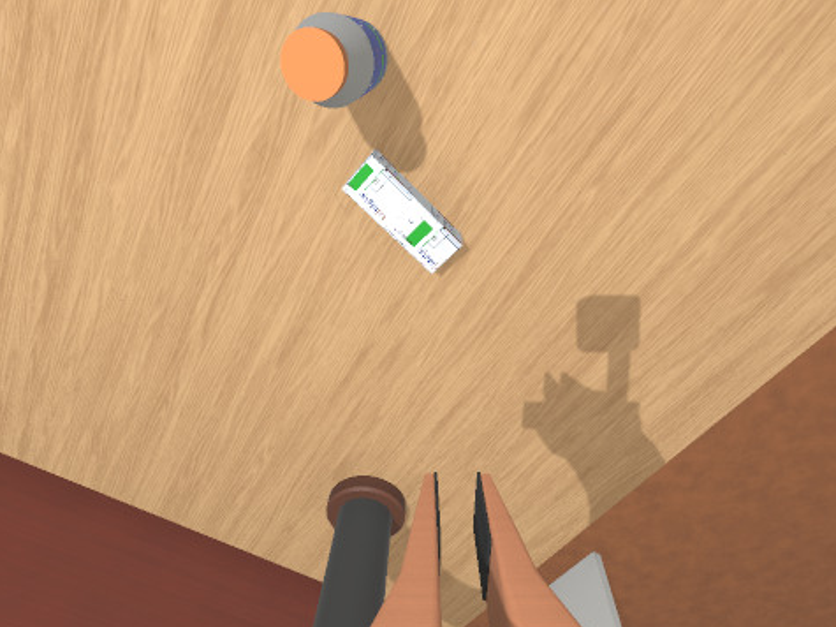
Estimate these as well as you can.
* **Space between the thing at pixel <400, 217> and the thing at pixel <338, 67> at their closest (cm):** 3.7
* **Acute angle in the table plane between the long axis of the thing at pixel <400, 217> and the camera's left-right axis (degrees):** 44
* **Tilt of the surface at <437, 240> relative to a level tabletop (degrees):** 1
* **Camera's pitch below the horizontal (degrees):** 63
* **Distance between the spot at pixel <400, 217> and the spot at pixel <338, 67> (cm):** 15.0
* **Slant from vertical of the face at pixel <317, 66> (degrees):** 90
